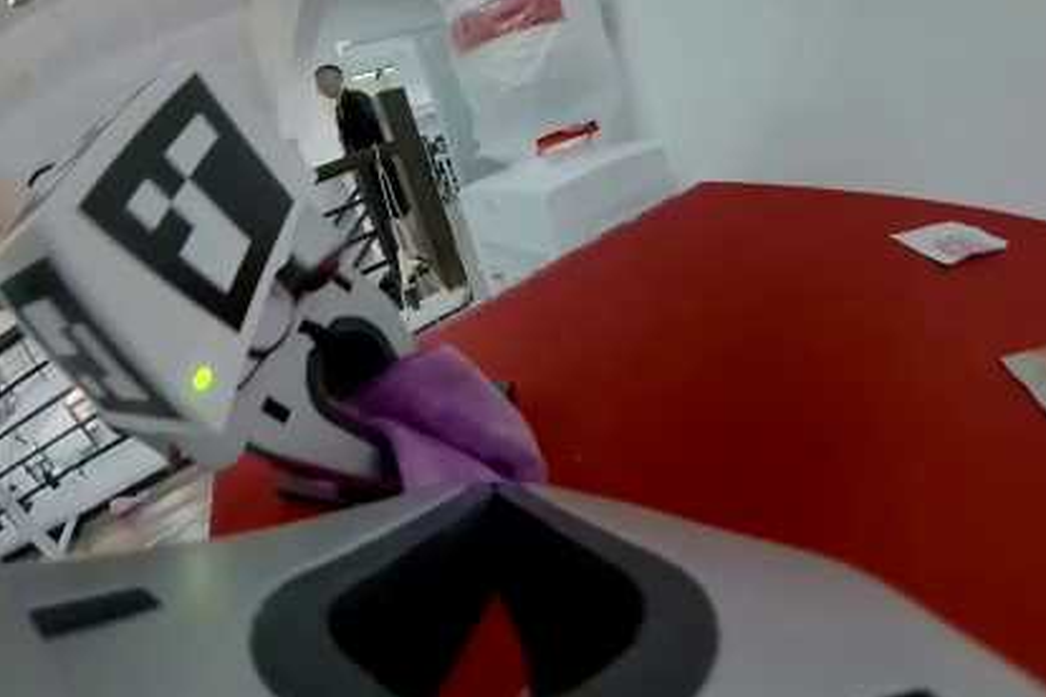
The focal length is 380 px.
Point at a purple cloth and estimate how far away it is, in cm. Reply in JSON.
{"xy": [448, 422], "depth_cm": 17.0}
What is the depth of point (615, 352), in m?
0.292
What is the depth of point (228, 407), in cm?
8.6
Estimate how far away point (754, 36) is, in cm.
42.4
